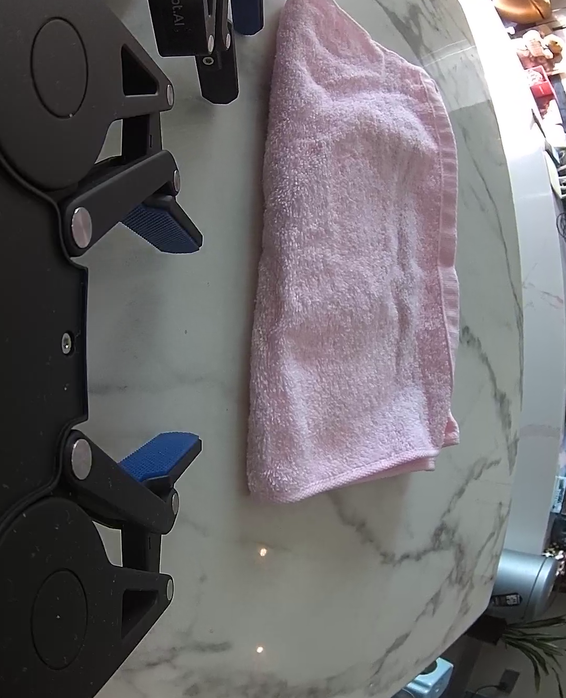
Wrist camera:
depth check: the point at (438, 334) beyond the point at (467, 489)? no
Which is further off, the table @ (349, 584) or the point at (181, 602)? That would be the table @ (349, 584).
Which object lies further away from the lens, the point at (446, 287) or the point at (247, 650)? The point at (446, 287) is farther.
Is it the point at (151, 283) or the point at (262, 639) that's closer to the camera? Going with the point at (151, 283).
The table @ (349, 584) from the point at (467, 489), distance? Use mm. 193 mm or so.
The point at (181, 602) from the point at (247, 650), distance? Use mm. I get 67 mm.
